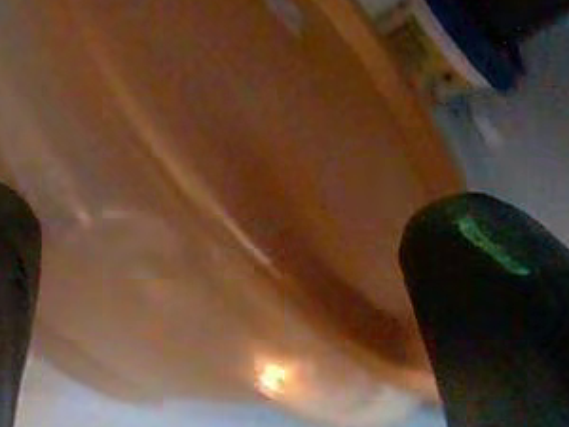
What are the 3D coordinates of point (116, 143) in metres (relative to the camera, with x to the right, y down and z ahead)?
(-0.023, -0.010, 0.103)

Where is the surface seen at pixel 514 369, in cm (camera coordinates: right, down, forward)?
(2.2, 1.5, 8.0)

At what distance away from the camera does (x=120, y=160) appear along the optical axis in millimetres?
103

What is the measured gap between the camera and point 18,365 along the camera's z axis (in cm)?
8.8

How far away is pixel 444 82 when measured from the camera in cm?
42.1

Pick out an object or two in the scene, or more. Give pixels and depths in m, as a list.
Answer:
- orange-lidded tub [183, 131]: 0.109 m

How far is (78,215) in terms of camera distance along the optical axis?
0.346ft

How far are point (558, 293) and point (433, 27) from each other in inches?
13.34

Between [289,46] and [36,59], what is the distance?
0.093m

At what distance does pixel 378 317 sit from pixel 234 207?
33mm

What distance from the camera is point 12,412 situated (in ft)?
0.278

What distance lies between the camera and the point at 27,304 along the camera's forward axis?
0.297 feet

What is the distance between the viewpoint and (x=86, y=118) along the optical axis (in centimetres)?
10.4

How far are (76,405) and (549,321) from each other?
3.15 inches

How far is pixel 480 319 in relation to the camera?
0.087 m
